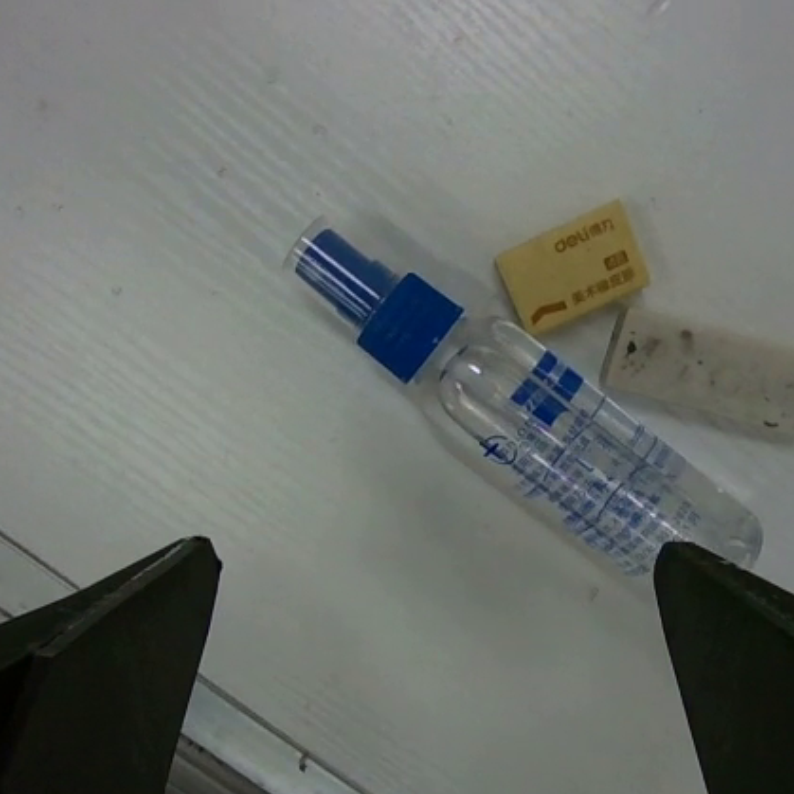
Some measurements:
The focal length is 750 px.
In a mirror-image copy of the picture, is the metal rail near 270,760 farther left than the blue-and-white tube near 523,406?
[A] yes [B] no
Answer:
[B]
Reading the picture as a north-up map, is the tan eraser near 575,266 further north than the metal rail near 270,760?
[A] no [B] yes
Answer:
[B]
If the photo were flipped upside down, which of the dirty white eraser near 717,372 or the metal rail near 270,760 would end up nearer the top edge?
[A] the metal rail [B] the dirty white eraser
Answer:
[A]
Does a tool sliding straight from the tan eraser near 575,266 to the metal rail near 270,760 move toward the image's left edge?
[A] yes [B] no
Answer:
[A]
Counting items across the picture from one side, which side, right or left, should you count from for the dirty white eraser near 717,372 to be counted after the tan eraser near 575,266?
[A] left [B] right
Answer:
[A]
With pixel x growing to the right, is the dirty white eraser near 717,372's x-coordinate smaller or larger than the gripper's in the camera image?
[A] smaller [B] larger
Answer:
[B]
